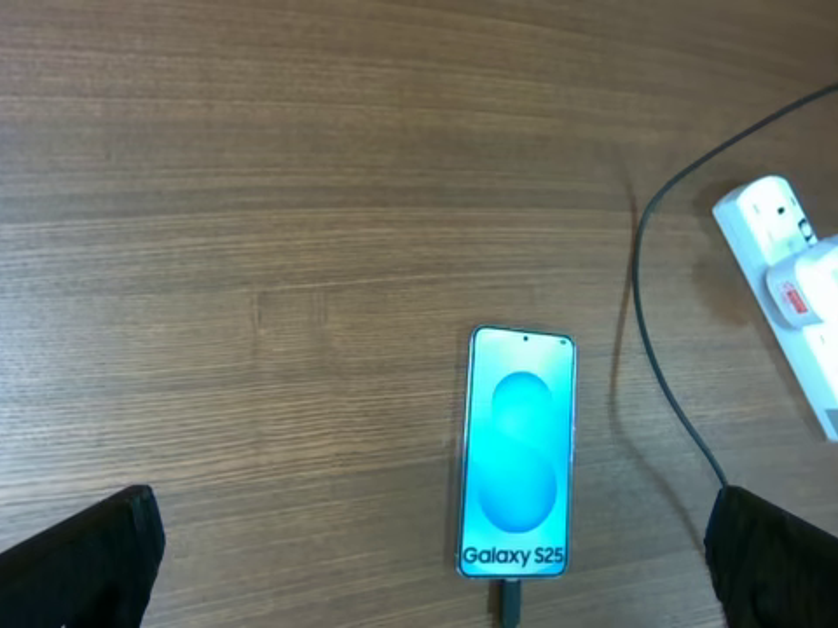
Prompt: The arm must reach the phone, starting from the socket; which direction across the image is that, right or left?
Response: Left

Prompt: Pushing the socket from its left side in the image, would it travel toward the edge or the middle of the photo?
Response: The edge

Prompt: If a horizontal line swept down the image from its top edge, which would it touch first, the phone or the socket?
Response: The socket

Prompt: If a horizontal line swept up the image from its bottom edge, which would it touch first, the phone or the socket?
Response: The phone

